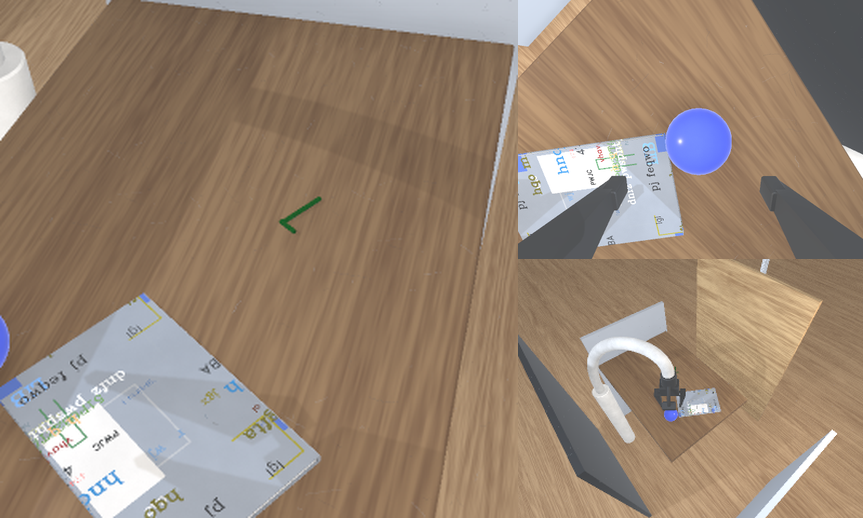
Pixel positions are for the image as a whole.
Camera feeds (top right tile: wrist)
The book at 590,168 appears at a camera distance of 225 mm.
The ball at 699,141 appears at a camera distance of 159 mm.
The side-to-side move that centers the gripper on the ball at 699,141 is 5 mm to the right.
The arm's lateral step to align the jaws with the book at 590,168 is 122 mm to the left.
